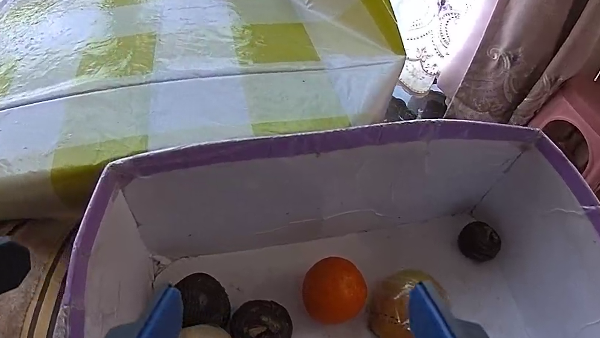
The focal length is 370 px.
the orange seen at column 336, row 288, width
(1) 3cm
(2) 4cm
-> (2)
What is the Euclidean distance between the striped cushion seen at column 18, row 337 and the orange seen at column 336, row 288?
(1) 32cm
(2) 11cm
(3) 19cm
-> (3)
Out of the purple-rimmed box seen at column 386, row 198 and the striped cushion seen at column 18, row 337, which is closer in?
(1) the purple-rimmed box
(2) the striped cushion
-> (2)
How far into the scene is the orange seen at column 336, row 288, counting from the camera?
(1) 11cm
(2) 23cm
-> (2)
